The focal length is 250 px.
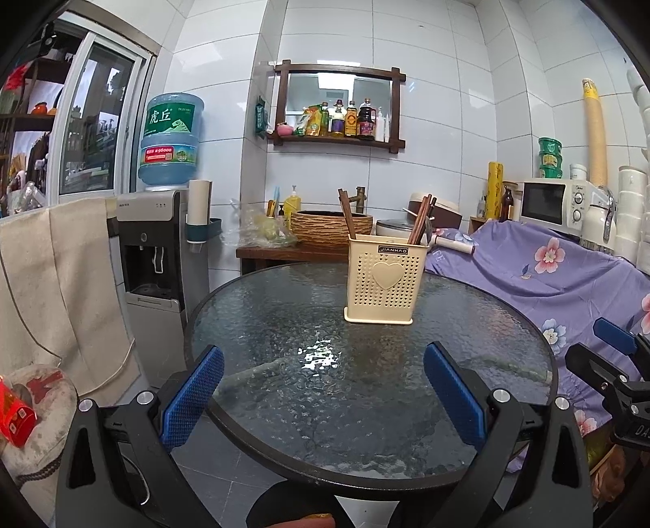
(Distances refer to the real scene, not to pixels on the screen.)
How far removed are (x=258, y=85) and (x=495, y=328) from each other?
134.7 centimetres

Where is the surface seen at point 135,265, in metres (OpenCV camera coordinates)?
(-0.803, -0.033, 0.831)

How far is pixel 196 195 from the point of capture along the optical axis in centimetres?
78.3

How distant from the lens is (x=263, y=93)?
1.039m

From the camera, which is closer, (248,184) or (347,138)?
(248,184)

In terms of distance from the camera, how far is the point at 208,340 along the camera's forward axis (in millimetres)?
365

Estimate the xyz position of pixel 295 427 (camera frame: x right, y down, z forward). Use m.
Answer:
(-0.031, 0.164, 0.226)

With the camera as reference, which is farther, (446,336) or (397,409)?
(446,336)

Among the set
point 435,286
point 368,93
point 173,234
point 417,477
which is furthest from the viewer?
point 368,93

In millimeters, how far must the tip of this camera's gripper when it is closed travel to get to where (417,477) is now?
182

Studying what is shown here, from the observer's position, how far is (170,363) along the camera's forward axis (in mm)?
925

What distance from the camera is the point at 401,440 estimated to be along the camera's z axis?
0.689ft

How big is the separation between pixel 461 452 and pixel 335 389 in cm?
17.5

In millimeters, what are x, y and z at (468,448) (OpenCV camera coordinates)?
(154, 188, 184)

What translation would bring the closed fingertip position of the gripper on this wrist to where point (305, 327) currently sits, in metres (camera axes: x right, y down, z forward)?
(-0.035, 0.063, 0.306)

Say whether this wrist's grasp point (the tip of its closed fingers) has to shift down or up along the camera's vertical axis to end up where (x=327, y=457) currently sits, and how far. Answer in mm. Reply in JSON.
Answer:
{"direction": "down", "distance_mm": 142}

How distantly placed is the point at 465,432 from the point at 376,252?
0.368 metres

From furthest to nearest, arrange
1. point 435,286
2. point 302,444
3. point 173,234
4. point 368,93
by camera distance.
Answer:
1. point 368,93
2. point 173,234
3. point 435,286
4. point 302,444

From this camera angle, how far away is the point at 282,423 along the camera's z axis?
231 millimetres

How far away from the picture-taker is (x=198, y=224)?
32.30 inches

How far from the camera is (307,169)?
52.77 inches

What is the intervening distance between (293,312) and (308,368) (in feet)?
0.587

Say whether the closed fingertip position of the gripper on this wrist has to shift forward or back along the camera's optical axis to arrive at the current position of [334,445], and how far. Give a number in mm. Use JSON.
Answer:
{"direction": "forward", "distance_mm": 76}

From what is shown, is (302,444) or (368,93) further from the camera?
(368,93)

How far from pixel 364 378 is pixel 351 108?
135.7cm

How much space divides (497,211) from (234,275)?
149.0 centimetres

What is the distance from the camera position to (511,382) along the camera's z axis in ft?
0.903
